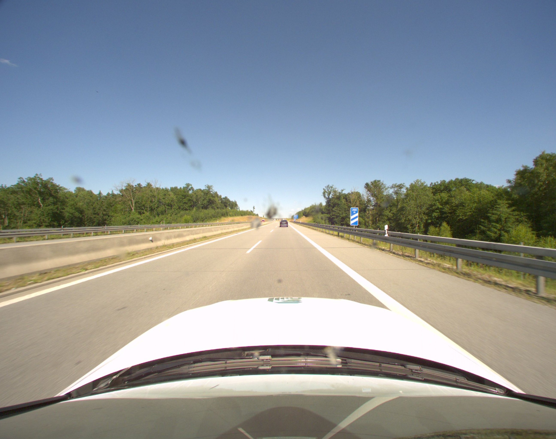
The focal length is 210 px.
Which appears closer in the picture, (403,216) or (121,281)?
(121,281)

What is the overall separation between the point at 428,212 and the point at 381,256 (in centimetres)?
7581

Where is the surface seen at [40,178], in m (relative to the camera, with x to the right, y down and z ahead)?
(-78.36, -12.62, 67.44)

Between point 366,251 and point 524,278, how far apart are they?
4.81 meters

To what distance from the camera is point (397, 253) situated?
923 centimetres

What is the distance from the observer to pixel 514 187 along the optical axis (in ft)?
130

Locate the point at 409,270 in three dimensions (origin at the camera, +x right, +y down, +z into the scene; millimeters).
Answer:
(3749, 1515, 6115)

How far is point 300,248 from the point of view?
36.7 feet

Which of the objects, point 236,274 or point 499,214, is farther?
point 499,214

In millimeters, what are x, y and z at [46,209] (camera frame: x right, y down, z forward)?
(-76861, -2691, 67906)

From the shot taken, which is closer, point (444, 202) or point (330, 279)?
point (330, 279)

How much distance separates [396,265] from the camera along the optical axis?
6.80m

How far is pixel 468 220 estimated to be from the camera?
5472cm

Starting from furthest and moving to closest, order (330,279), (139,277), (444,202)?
1. (444,202)
2. (139,277)
3. (330,279)

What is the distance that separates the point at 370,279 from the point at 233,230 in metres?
25.2

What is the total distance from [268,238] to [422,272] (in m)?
12.6

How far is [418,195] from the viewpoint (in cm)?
6889

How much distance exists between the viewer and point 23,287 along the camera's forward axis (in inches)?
196

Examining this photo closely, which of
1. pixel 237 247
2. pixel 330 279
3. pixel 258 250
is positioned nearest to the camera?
pixel 330 279

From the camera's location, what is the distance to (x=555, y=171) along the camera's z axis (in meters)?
30.8

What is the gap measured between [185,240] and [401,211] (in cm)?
7272

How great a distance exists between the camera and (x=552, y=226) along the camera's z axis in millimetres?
27057

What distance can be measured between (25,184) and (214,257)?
97.5 metres
